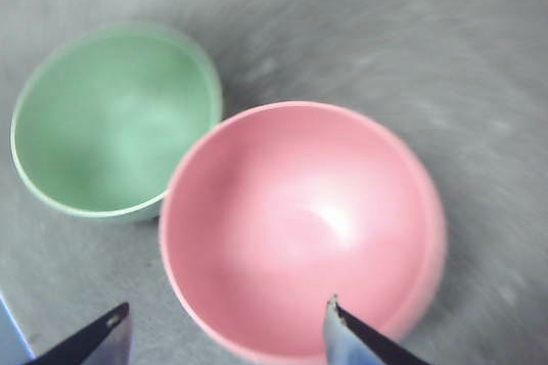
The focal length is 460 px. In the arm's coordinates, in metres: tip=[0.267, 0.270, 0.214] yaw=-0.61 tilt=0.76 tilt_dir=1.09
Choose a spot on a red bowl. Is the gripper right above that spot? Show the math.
Red bowl: pixel (299, 203)
Spot straight below the gripper: (253, 357)
Gap right in the image ≈ 0.031 m
Gap up in the image ≈ 0.113 m
Image right, in the arm's axes = (cos(yaw), sin(yaw)) = (cos(-0.61), sin(-0.61)) = (0.820, -0.573)
Image up, in the arm's axes = (-sin(yaw), cos(yaw)) = (0.573, 0.820)
Move = gap right × image right + gap up × image up = 0.031 × (0.820, -0.573) + 0.113 × (0.573, 0.820) = (0.090, 0.075) m
Target = tip + move = (0.267, 0.270) + (0.090, 0.075) = (0.357, 0.345) m
Length of the move = √(0.090² + 0.075²) = 0.117 m
Lined up (within 0.02 m)? 0.117 ≥ 0.02, so no
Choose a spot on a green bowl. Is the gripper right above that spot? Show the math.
Green bowl: pixel (112, 109)
Spot straight below the gripper: (253, 357)
Gap right in the image ≈ -0.120 m
Gap up in the image ≈ 0.208 m
Image right, in the arm's axes = (cos(yaw), sin(yaw)) = (cos(-0.61), sin(-0.61)) = (0.820, -0.573)
Image up, in the arm's axes = (-sin(yaw), cos(yaw)) = (0.573, 0.820)
Move = gap right × image right + gap up × image up = -0.120 × (0.820, -0.573) + 0.208 × (0.573, 0.820) = (0.021, 0.239) m
Target = tip + move = (0.267, 0.270) + (0.021, 0.239) = (0.288, 0.509) m
Length of the move = √(0.021² + 0.239²) = 0.240 m
Lined up (within 0.02 m)? 0.240 ≥ 0.02, so no
